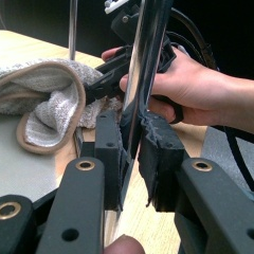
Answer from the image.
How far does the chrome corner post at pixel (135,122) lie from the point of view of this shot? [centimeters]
approximately 10.1 cm
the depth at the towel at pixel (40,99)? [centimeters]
approximately 26.9 cm
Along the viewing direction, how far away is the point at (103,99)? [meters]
approximately 0.296 m
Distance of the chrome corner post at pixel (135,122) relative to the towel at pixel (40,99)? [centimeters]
approximately 20.2 cm
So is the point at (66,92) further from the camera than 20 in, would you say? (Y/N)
N
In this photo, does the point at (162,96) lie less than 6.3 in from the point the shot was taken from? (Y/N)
N
